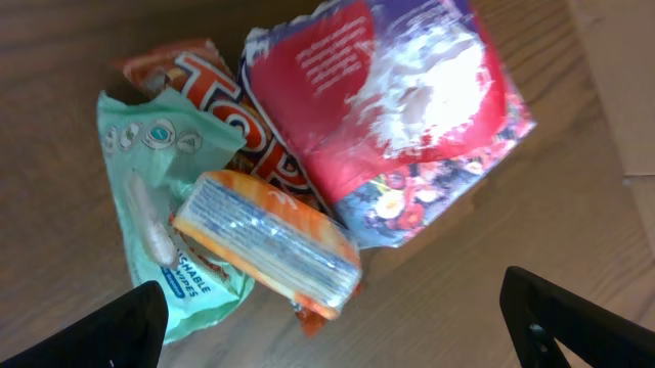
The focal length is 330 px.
> what's the side-to-side gap from the fingers to the pale green packet
Reply in plain English.
The left-right offset of the pale green packet with respect to the end effector is 6.6cm to the left.
> If we only count the gripper's forward direction, how far is the pale green packet from the fingertips? Reply in plain English.
The axial distance from the jaws to the pale green packet is 6.0cm.
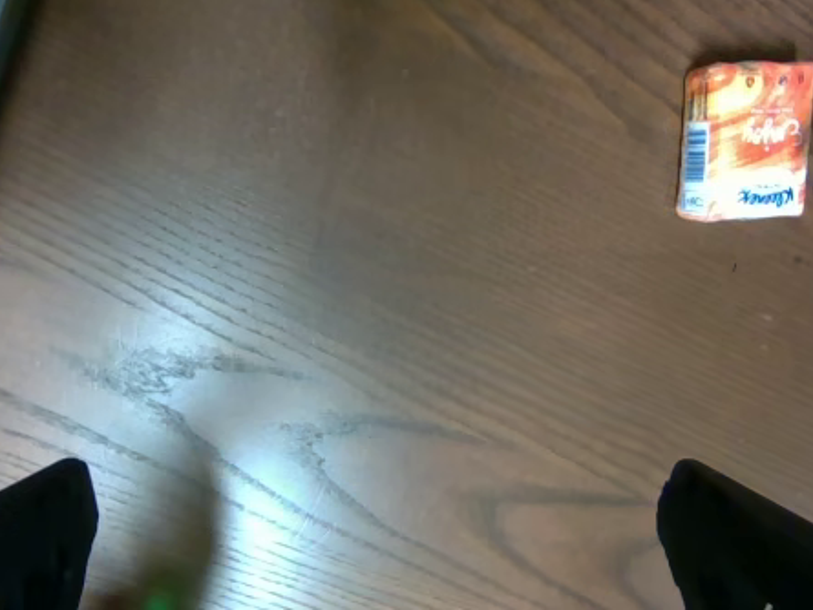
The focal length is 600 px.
> what's the side-to-side gap from the fingers to the orange box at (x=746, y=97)
Reply in plain English.
The left-right offset of the orange box with respect to the end effector is 17.5cm to the right.
> If we only count the gripper's forward direction, how far is the orange box from the fingertips? Reply in plain English.
The axial distance from the jaws to the orange box is 21.6cm.
